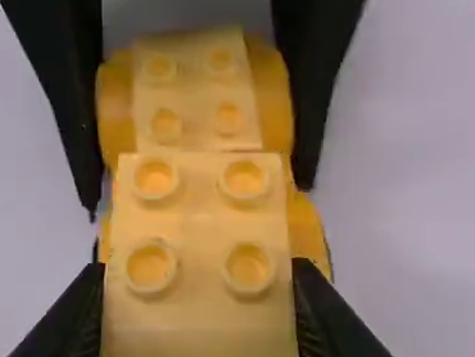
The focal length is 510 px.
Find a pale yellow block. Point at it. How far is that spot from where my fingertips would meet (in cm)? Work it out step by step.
Where the fingertips would meet: pixel (205, 289), depth ≈ 9.5 cm
Pale yellow block: pixel (198, 301), depth ≈ 8.1 cm
Ahead = object depth - fingertip depth = 8.1 - 9.5 = -1.4 cm
Right of the fingertips ≈ -0.1 cm
Down from the fingertips ≈ -0.3 cm
Distance = √(ahead² + right² + down²) = √((-1.4)² + (-0.1)² + (-0.3)²) = 1.4 cm
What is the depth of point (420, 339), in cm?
14.1
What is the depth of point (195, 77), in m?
0.131
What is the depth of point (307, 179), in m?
0.149
